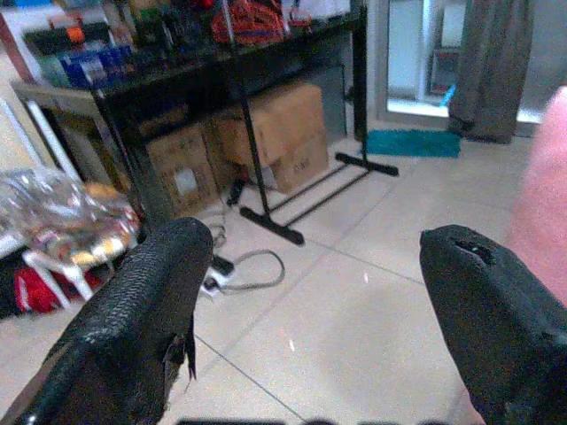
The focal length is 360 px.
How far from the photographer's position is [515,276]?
2.79 inches

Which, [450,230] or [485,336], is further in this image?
[450,230]

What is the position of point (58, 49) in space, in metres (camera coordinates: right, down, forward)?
(-0.776, -0.547, 1.217)

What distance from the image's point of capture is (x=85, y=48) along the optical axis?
125.5 cm

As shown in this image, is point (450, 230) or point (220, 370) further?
point (220, 370)

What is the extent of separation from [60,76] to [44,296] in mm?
737

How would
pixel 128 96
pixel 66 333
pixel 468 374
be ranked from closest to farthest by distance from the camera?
pixel 66 333
pixel 468 374
pixel 128 96

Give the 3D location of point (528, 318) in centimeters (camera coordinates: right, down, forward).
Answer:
(4.1, 1.8, 6.2)

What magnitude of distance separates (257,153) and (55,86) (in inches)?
26.16

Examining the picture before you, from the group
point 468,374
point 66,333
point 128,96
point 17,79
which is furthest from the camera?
point 17,79

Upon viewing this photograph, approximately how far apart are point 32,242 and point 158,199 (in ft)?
1.21

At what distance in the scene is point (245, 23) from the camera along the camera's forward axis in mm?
1138

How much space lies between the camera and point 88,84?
3.398 feet

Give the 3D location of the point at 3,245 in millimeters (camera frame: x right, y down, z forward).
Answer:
(-934, 112, 1182)

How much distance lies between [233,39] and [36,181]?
0.78 m

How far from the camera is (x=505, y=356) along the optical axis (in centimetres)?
6.6

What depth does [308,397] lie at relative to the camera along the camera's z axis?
3.019 ft

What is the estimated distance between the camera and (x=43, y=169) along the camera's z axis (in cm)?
122.8

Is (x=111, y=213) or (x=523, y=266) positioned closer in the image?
(x=523, y=266)

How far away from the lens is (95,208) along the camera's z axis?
1058 mm

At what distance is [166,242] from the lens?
81mm

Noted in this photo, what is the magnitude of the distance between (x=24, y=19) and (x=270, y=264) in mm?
1184

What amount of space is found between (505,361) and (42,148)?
1.71 m
